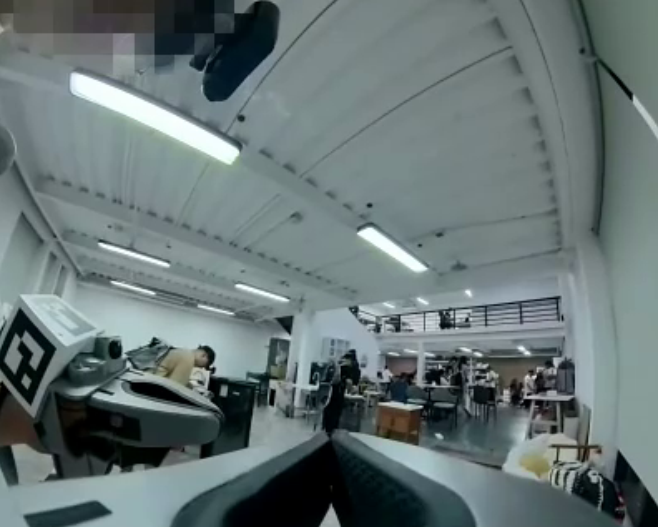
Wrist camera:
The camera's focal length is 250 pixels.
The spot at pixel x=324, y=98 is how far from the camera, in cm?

Roughly 154.8 centimeters.

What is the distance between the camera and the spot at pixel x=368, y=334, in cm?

Roughly 479.9 centimeters.

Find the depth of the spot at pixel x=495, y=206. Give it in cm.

Roughly 223.1 centimeters.

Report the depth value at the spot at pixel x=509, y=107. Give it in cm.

Roughly 133.2 centimeters.

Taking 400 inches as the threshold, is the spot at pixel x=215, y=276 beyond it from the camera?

No.

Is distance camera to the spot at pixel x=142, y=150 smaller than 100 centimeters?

No.

